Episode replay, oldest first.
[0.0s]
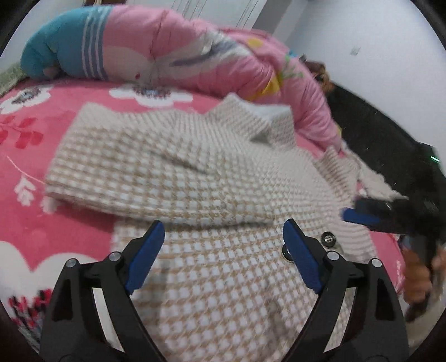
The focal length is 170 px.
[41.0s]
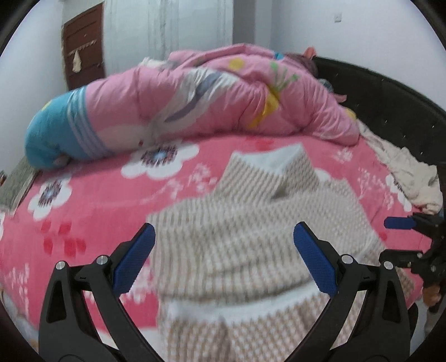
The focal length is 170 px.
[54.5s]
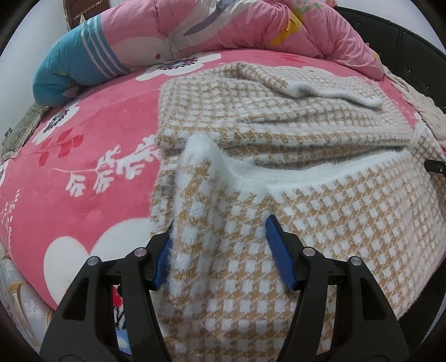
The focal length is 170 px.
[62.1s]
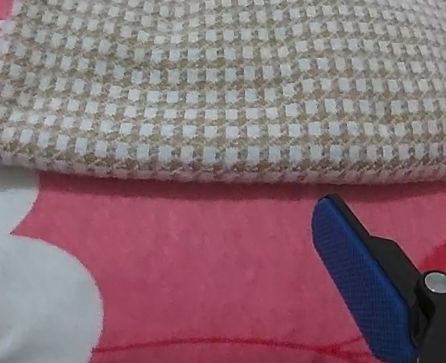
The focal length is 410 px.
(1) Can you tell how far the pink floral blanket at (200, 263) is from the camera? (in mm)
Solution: Somewhere near 207 mm.
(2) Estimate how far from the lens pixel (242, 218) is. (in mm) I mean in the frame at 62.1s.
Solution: The depth is 219 mm.
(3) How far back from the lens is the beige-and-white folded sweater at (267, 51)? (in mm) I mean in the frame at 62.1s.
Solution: Close to 237 mm.
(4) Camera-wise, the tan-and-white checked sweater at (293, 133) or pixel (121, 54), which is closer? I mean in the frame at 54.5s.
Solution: It's the tan-and-white checked sweater at (293, 133).
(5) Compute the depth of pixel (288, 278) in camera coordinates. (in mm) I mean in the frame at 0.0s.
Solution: I'd say 155 mm.
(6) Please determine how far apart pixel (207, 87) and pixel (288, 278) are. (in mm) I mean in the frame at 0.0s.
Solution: Somewhere around 615 mm.
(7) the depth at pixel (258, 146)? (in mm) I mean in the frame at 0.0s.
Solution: Maybe 361 mm.
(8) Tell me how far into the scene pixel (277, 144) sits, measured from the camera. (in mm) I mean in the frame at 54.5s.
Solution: About 138 mm from the camera.
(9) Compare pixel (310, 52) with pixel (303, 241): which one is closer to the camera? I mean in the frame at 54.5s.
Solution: Pixel (303, 241), by the look of it.
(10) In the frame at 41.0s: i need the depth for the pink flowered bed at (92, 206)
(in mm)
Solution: That's 334 mm.
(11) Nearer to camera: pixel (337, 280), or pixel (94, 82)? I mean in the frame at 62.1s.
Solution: That's pixel (337, 280).
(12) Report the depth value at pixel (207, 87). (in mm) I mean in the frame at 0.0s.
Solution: It's 561 mm away.
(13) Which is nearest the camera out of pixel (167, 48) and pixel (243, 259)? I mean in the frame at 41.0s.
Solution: Pixel (243, 259) sits closer.
